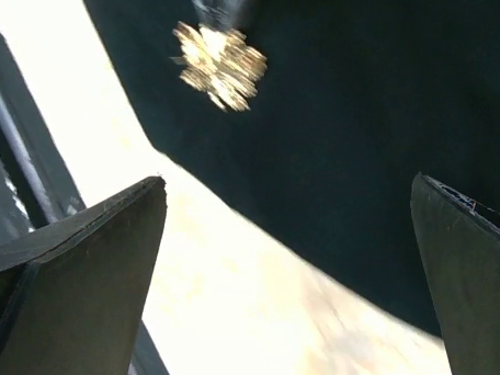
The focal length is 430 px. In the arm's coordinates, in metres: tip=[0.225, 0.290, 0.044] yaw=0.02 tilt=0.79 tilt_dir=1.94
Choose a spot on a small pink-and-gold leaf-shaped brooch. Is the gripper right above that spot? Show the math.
Small pink-and-gold leaf-shaped brooch: pixel (225, 69)
Spot straight below the gripper: (312, 168)
Gap right in the image ≈ -0.038 m
Gap up in the image ≈ 0.040 m
Image right, in the arm's axes = (cos(yaw), sin(yaw)) = (cos(0.02), sin(0.02)) = (1.000, 0.020)
Image up, in the arm's axes = (-sin(yaw), cos(yaw)) = (-0.020, 1.000)
Move = gap right * image right + gap up * image up = -0.038 * (1.000, 0.020) + 0.040 * (-0.020, 1.000) = (-0.039, 0.039) m
New position = tip + move = (0.225, 0.290) + (-0.039, 0.039) = (0.186, 0.329) m
Distance to move = sqrt((-0.039)^2 + 0.039^2) = 0.055 m
Lined up (within 0.02 m)? 0.055 >= 0.02, so no
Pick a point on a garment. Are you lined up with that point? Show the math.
Garment: pixel (438, 12)
Spot straight below the gripper: (312, 168)
Gap right in the image ≈ 0.046 m
Gap up in the image ≈ 0.060 m
Image right, in the arm's axes = (cos(yaw), sin(yaw)) = (cos(0.02), sin(0.02)) = (1.000, 0.020)
Image up, in the arm's axes = (-sin(yaw), cos(yaw)) = (-0.020, 1.000)
Move = gap right * image right + gap up * image up = 0.046 * (1.000, 0.020) + 0.060 * (-0.020, 1.000) = (0.045, 0.061) m
New position = tip + move = (0.225, 0.290) + (0.045, 0.061) = (0.270, 0.351) m
Distance to move = sqrt(0.045^2 + 0.061^2) = 0.076 m
Lined up (within 0.02 m)? 0.076 >= 0.02, so no
